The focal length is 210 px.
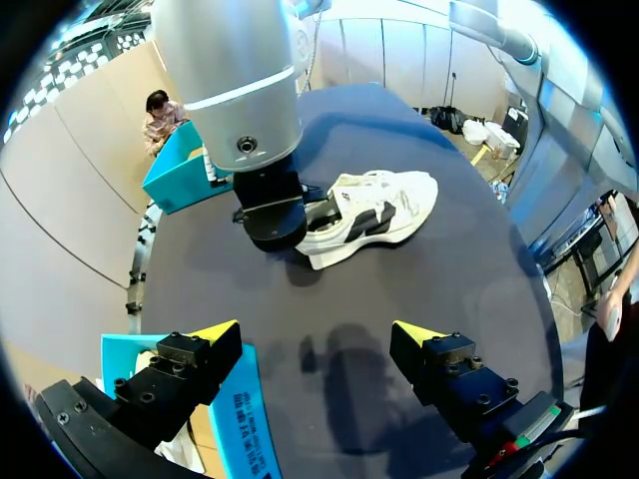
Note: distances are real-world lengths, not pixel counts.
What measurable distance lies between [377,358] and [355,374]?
43 millimetres

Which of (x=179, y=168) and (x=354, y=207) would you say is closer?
(x=354, y=207)

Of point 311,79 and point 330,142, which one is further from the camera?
point 311,79

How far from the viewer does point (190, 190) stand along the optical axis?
0.496 metres

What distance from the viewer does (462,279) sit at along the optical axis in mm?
323

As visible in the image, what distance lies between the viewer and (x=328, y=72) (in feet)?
5.506

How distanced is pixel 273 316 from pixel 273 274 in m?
0.081

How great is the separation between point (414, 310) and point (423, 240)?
5.53 inches

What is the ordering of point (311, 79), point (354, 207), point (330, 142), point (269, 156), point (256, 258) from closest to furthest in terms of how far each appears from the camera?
point (269, 156) < point (354, 207) < point (256, 258) < point (330, 142) < point (311, 79)

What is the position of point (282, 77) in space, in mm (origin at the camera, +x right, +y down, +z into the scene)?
(-26, -124, 118)

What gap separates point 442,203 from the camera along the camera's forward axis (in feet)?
1.359

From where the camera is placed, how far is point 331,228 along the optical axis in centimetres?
32.8

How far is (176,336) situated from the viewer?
0.066 m

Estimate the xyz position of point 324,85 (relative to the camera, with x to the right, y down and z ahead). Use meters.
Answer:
(0.082, -1.739, 1.824)

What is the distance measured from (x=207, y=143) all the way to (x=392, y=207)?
283 millimetres

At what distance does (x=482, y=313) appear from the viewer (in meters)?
0.283

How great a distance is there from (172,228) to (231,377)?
479 millimetres

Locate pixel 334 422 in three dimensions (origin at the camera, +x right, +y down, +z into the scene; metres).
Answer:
(0.027, 0.278, 0.242)

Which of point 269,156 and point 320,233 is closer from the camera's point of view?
point 269,156

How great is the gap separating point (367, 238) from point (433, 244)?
14.5cm

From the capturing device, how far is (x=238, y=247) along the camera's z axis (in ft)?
1.425

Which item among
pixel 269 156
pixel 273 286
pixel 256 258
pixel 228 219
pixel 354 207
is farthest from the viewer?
pixel 228 219

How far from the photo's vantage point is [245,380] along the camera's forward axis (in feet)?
0.825
